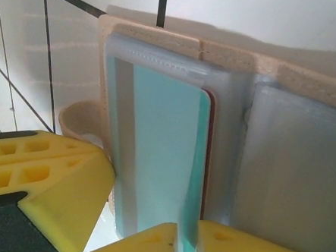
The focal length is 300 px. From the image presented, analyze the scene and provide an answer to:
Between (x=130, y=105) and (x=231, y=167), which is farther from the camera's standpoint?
(x=130, y=105)

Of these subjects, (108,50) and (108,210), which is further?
(108,210)

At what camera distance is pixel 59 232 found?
106mm

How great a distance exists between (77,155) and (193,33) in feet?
0.226

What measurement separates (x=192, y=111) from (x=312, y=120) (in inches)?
1.29

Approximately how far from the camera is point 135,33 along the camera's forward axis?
0.106 metres

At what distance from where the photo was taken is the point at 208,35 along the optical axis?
0.281 ft

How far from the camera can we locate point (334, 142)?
0.059 meters

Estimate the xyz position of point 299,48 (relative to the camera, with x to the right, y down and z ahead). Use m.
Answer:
(0.030, -0.018, 0.066)

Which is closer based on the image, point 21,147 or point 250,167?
point 250,167

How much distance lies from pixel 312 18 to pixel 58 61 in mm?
148

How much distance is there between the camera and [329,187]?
0.203ft

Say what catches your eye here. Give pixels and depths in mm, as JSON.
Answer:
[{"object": "teal card", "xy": [167, 154], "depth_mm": 98}]

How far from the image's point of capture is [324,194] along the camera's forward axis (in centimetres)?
6.3

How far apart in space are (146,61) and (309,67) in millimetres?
49

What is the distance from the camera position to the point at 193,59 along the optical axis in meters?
0.085

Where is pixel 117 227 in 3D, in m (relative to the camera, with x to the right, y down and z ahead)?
(-0.024, 0.048, 0.144)

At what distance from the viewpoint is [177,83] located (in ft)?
0.285
